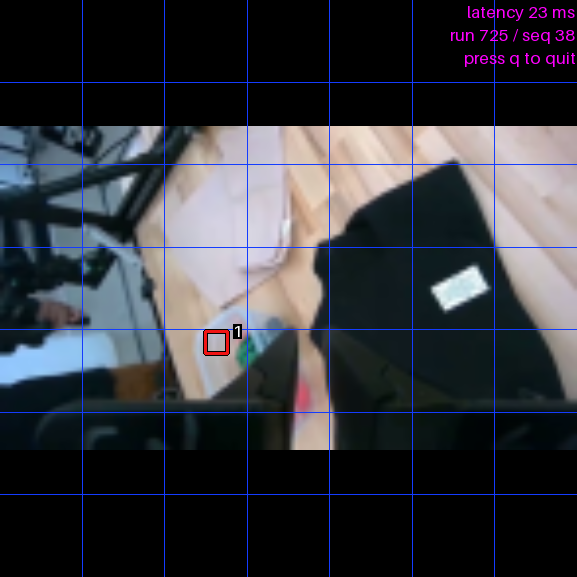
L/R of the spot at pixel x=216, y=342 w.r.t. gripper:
left
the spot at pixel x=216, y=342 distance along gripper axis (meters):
0.278
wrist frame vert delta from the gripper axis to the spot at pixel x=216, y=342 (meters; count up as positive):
-0.166
